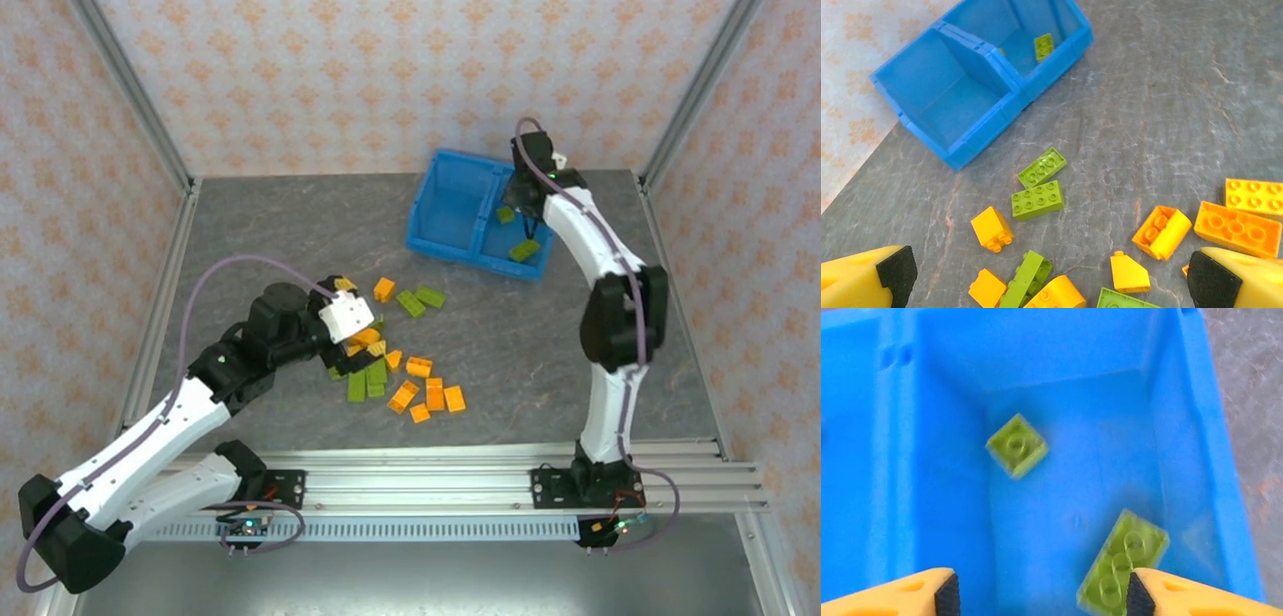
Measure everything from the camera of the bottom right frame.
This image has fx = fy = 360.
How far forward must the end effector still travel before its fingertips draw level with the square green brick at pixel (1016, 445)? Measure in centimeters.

Roughly 16.4 centimeters ahead of the tips.

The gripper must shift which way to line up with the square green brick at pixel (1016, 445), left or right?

Left, I think.

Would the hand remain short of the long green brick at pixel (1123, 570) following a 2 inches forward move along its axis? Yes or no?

yes

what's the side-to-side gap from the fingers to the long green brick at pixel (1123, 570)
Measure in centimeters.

Approximately 5.0 centimeters right.

